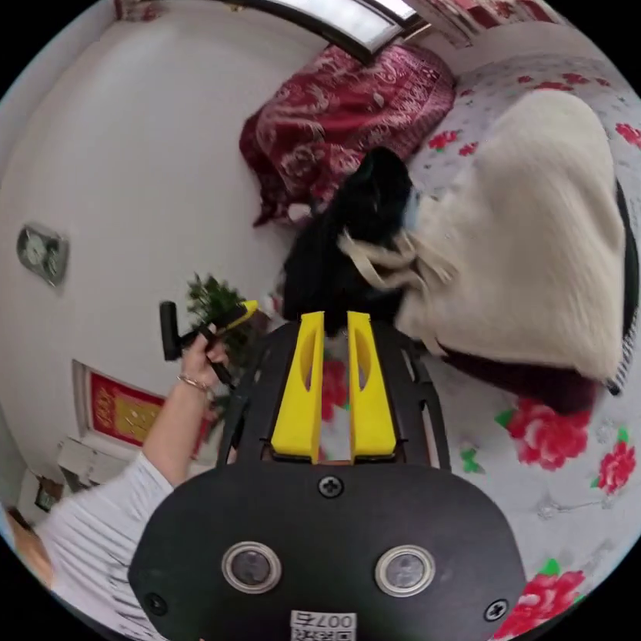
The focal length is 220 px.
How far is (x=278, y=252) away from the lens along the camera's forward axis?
1136 millimetres

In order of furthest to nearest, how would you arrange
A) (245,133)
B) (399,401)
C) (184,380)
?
(245,133) → (184,380) → (399,401)

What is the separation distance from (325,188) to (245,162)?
513 mm

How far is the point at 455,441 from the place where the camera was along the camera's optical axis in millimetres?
266

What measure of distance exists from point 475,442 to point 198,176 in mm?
1311

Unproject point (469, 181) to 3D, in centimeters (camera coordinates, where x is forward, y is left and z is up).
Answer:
(17.1, -15.9, 14.9)

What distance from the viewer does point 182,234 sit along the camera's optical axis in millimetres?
888

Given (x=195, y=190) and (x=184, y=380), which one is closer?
(x=184, y=380)

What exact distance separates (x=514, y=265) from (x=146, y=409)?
2047 mm

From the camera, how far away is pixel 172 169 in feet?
2.367

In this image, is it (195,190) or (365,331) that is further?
(195,190)

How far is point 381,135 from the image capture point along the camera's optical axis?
0.614 m

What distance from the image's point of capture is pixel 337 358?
0.573 meters

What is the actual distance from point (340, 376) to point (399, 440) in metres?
0.485

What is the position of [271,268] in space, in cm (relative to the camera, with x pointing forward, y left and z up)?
(116.0, 27.2, 28.3)

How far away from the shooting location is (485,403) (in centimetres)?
25.5

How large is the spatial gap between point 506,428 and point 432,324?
0.196 metres

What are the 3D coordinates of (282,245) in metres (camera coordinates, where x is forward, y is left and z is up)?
(1.128, 0.205, 0.408)

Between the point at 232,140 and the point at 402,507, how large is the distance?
1.270 metres

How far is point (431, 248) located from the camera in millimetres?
233

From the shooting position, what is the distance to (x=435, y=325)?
0.753 feet

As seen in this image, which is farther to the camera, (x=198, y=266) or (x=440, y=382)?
(x=198, y=266)

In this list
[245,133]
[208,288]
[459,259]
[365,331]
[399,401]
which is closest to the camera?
[399,401]
